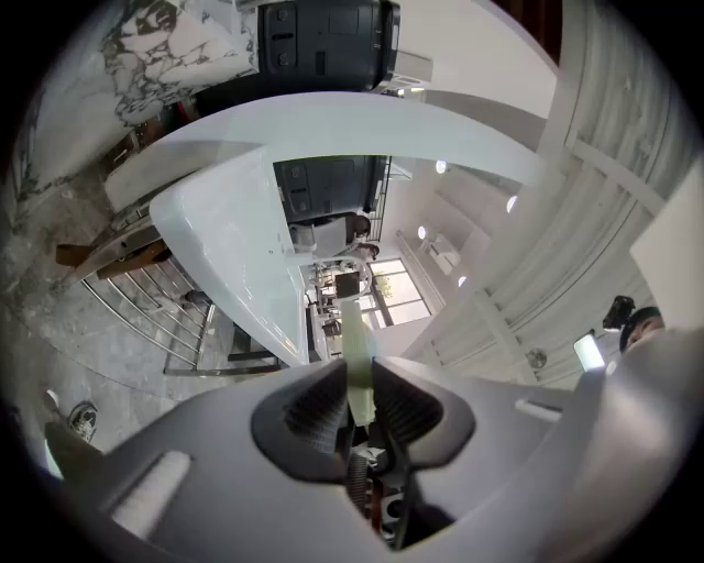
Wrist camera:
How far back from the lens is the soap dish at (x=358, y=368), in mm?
107 mm.
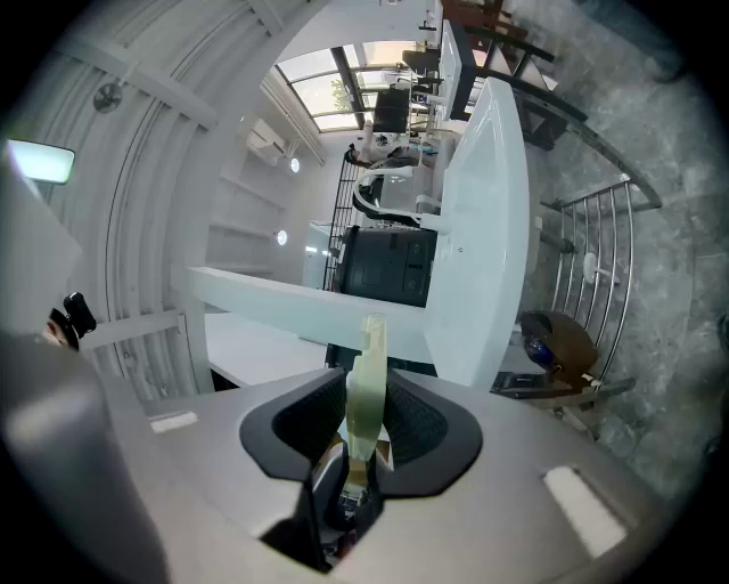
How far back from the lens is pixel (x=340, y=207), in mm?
5701 mm.
